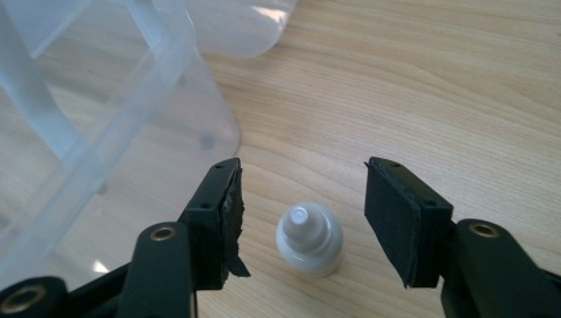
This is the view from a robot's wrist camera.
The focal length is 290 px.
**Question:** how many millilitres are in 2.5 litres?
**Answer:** There are 2500 millilitres in 2.5 litres.

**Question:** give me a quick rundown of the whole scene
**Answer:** A black two-finger gripper is open over a light wood-grain surface, with a small pale grey-white capped object between its fingers. Clear plastic containers take up the upper left, and the right side of the surface is mostly empty.

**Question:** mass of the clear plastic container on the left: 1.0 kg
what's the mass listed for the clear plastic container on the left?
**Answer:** 1.0 kg

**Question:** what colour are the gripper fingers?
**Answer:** The gripper fingers are black.

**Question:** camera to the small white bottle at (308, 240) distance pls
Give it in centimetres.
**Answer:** roughly 10.6 cm

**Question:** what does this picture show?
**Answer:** It shows an open black gripper around a small whitish bottle-like object on a wood-grain surface, next to clear plastic containers.

